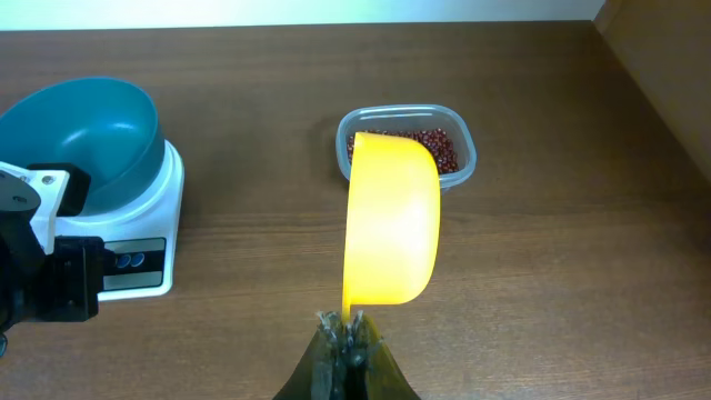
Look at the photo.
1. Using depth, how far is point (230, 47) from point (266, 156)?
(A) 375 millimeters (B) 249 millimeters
B
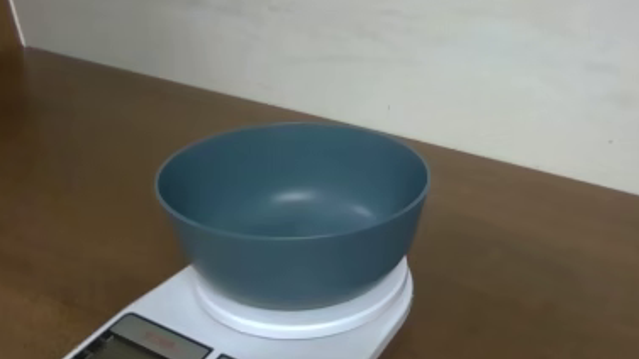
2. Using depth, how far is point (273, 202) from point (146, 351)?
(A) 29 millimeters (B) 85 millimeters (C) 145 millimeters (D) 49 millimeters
C
